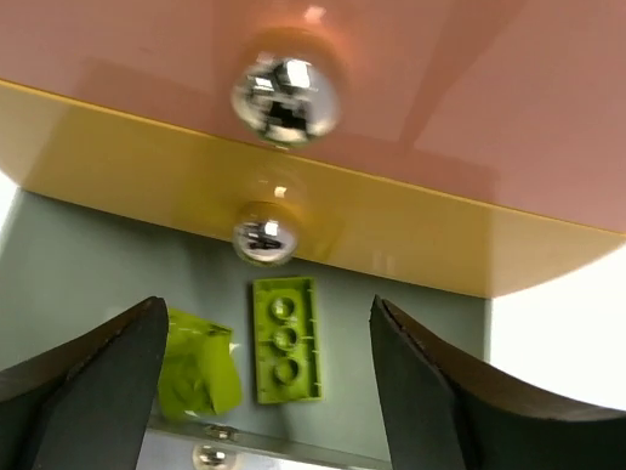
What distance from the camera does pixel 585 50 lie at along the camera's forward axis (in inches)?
3.97

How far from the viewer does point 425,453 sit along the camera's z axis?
0.303 feet

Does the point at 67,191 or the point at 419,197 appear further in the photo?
the point at 67,191

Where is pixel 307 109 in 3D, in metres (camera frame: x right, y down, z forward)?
(-0.001, -0.025, 0.097)

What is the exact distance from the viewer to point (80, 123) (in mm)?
141

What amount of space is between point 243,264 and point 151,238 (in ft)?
0.19

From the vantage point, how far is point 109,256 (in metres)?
0.24

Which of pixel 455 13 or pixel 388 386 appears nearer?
pixel 455 13

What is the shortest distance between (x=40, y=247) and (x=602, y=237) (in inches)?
8.52

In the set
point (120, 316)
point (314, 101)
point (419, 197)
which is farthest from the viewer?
point (419, 197)

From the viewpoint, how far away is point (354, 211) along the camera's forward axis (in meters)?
0.16

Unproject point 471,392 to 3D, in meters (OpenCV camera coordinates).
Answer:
(0.026, 0.026, 0.078)

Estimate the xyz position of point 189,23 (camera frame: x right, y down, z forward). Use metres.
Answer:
(-0.027, -0.047, 0.106)

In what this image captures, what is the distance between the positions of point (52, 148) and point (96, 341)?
0.09m

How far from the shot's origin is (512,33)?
9.9 cm

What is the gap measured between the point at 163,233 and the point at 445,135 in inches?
7.83

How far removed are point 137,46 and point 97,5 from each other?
0.01 metres

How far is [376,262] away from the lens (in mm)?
198

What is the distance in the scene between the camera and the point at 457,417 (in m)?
0.08

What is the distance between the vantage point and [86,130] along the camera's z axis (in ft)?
0.48

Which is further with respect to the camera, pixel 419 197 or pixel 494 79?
pixel 419 197

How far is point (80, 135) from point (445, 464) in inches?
5.42

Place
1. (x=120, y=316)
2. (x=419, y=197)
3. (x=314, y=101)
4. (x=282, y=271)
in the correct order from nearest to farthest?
(x=314, y=101)
(x=120, y=316)
(x=419, y=197)
(x=282, y=271)
